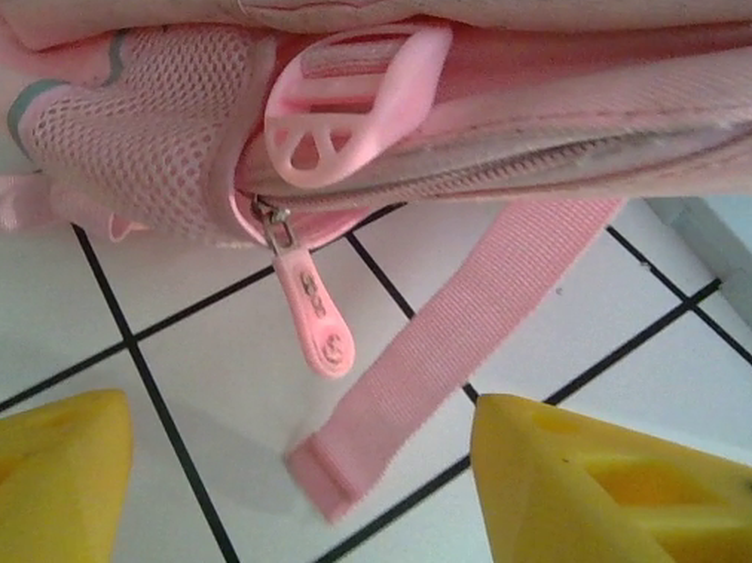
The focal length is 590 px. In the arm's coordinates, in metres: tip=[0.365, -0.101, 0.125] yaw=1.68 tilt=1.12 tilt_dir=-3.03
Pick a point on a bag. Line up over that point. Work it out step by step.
Bag: pixel (413, 14)
Spot straight below the gripper: (297, 541)
Error right in the image ≈ 0.022 m
Error up in the image ≈ 0.069 m
Image right, in the arm's axes = (cos(yaw), sin(yaw)) = (cos(1.68), sin(1.68)) = (-0.109, 0.994)
Image up, in the arm's axes = (-sin(yaw), cos(yaw)) = (-0.994, -0.109)
Move = error right * image right + error up * image up = 0.022 * (-0.109, 0.994) + 0.069 * (-0.994, -0.109) = (-0.071, 0.014) m
Target = tip + move = (0.365, -0.101) + (-0.071, 0.014) = (0.294, -0.087) m
Distance to move = sqrt((-0.071)^2 + 0.014^2) = 0.072 m
Lined up already (within 0.02 m)? 0.072 >= 0.02, so no
